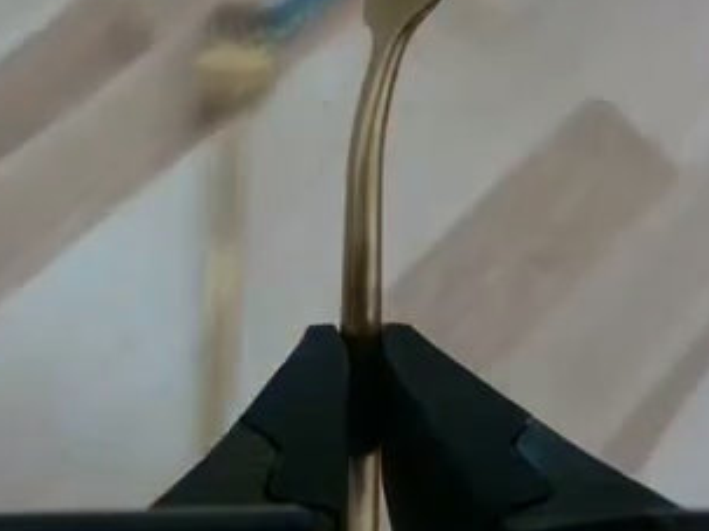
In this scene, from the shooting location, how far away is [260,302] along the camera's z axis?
26.9cm

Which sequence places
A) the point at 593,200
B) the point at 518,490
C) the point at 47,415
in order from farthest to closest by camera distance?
the point at 593,200
the point at 47,415
the point at 518,490

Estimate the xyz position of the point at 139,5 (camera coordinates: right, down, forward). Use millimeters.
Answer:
(-88, -106, 298)

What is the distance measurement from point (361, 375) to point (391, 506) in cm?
1.6

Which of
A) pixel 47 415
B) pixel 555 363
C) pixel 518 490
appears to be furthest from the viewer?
pixel 555 363

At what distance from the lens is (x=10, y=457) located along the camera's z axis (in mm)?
240

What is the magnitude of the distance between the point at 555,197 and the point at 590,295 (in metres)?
0.040

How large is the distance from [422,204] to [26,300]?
14.8 cm

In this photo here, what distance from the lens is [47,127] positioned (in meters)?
0.276

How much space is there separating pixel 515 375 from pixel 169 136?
15.4cm

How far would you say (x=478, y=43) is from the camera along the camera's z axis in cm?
31.6

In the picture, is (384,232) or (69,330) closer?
(69,330)

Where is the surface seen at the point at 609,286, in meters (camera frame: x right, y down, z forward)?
(0.094, 0.007, 0.291)

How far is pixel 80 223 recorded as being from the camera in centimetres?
26.7

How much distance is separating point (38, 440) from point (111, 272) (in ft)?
0.201

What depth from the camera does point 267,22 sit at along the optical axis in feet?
0.999

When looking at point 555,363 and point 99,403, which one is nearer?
point 99,403

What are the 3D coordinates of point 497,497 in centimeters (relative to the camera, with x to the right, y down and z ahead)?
(1.1, 1.9, 6.3)

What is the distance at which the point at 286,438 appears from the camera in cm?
7.2

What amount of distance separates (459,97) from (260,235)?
100 millimetres

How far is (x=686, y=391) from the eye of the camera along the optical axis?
0.282 metres

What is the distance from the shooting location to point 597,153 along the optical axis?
308mm

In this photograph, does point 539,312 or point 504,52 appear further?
point 504,52
